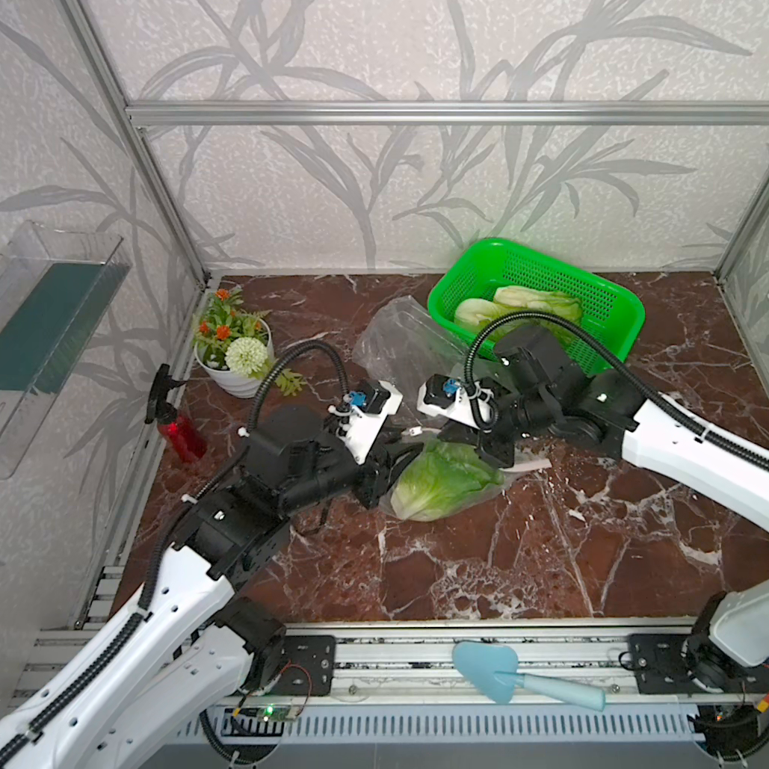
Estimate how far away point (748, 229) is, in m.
1.146
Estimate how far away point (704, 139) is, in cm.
102.8
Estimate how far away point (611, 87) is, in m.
0.950
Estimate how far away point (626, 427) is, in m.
0.521
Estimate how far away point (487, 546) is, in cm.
85.8
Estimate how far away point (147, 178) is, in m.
1.034
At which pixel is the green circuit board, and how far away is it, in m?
(264, 713), 0.716 m
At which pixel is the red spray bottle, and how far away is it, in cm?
(188, 444), 91.6 cm
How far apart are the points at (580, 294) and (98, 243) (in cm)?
87.1
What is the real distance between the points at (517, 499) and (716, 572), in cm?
31.2
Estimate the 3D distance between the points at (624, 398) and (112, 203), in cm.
90.5
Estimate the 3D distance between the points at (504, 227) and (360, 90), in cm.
41.6
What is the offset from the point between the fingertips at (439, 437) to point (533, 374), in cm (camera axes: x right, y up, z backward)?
10.2, 9.8, 14.4
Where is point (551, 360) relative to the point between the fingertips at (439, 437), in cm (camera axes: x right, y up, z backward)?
12.0, 11.4, 15.5
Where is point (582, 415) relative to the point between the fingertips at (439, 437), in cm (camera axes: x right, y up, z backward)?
14.3, 6.3, 19.2
